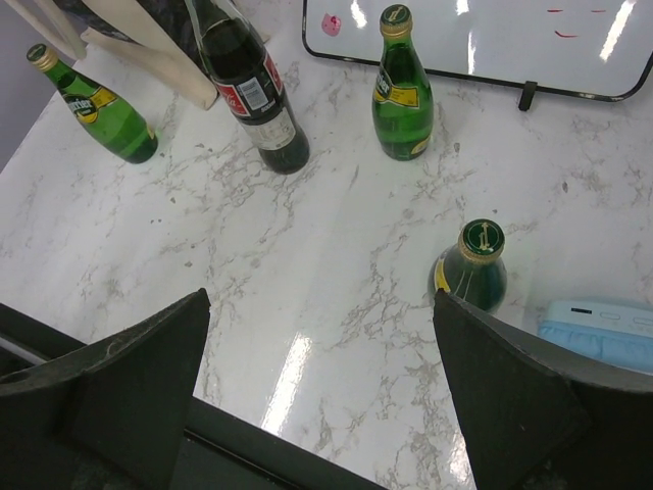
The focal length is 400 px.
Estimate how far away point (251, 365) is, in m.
0.449
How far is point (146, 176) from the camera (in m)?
0.586
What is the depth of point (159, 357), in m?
0.107
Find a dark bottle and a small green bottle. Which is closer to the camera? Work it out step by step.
Dark bottle: at (241, 66), depth ~ 36.7 cm
Small green bottle: at (107, 117), depth ~ 51.2 cm
Depths: 36.7 < 51.2
Closer: dark bottle
